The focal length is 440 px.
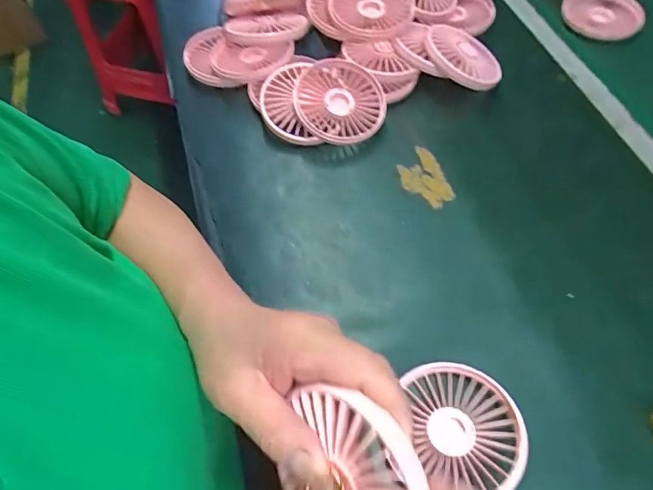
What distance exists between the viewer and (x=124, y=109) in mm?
1242

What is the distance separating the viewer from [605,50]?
0.694 meters

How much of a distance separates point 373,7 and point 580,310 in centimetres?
35.7

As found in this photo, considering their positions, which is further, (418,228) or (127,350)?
(418,228)

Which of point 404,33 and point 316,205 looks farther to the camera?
point 404,33

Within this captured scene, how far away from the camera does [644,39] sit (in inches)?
27.36

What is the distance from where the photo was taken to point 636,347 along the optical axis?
0.322 meters

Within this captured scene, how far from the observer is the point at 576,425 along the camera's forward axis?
0.301 metres

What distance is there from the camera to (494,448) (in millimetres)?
282

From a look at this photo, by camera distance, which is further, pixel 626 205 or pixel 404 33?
pixel 404 33

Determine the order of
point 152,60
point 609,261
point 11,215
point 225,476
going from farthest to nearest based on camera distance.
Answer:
point 152,60 → point 609,261 → point 225,476 → point 11,215

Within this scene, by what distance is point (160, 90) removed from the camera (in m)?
1.188

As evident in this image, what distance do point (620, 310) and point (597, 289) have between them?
0.070 feet

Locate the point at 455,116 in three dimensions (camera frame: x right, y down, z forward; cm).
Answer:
(13.2, -13.2, 45.3)

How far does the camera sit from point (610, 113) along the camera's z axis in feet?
1.500

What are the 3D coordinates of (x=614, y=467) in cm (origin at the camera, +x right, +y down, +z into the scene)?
(18.8, 14.6, 28.8)

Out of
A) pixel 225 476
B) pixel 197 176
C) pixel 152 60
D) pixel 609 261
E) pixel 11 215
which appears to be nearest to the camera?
pixel 11 215

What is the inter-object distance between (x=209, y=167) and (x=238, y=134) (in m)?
0.045

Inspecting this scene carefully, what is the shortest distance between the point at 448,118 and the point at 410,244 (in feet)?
0.524

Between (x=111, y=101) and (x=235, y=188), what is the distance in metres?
1.039

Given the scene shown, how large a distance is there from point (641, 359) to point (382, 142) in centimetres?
27.3

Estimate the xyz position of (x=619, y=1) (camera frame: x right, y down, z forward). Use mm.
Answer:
(357, -297, 537)

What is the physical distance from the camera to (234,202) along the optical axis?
394 millimetres
